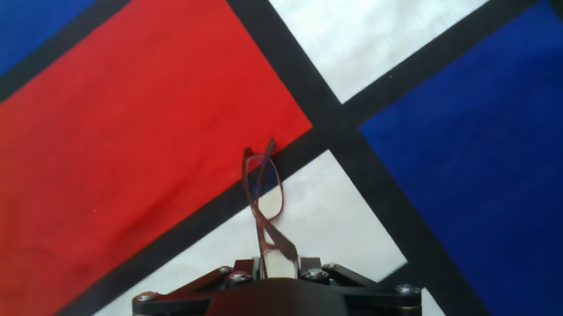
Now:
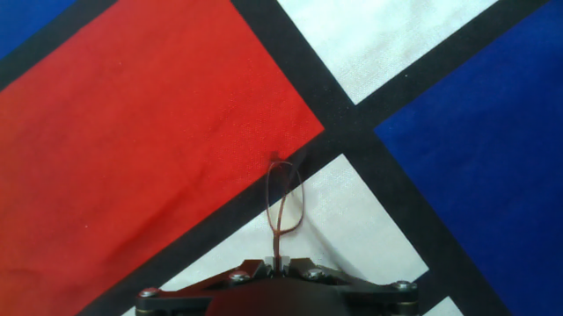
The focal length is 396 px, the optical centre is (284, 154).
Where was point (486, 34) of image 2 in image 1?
[468, 38]
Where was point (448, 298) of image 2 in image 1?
[424, 288]
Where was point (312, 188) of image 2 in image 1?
[300, 181]
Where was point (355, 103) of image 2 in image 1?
[342, 102]
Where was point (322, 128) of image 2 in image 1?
[310, 125]
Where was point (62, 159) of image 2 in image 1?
[75, 149]
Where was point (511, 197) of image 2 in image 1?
[488, 195]
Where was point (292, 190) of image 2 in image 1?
[281, 183]
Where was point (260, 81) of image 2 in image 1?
[254, 80]
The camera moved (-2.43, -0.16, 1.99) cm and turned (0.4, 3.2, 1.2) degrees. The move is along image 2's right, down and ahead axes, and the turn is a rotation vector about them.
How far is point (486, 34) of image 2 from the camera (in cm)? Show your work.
In image 1: (468, 38)
Lens distortion: small
With the camera's turn undone = (468, 38) rotated by (-0.4, -3.2, -1.2) degrees = (439, 40)
Disparity in x = 439 - 486 = -47 px
Pixels from centre = 439 - 284 = 155 px
Depth = (focal length * move right - pixels from centre * move ahead) / disparity = (396 * (-2.43) - 155 * 1.99) / (-47) = (-962.28 - 308.45) / (-47) = -1270.73 / (-47) = 27.0 cm
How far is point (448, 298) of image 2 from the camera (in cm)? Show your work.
In image 1: (424, 288)
Lens distortion: small
With the camera's turn undone = (424, 288) rotated by (-0.4, -3.2, -1.2) degrees = (403, 286)
Disparity in x = 403 - 448 = -45 px
Pixels from centre = 403 - 284 = 119 px
Depth = (focal length * move right - pixels from centre * move ahead) / disparity = (396 * (-2.43) - 119 * 1.99) / (-45) = (-962.28 - 236.81) / (-45) = -1199.09 / (-45) = 26.6 cm
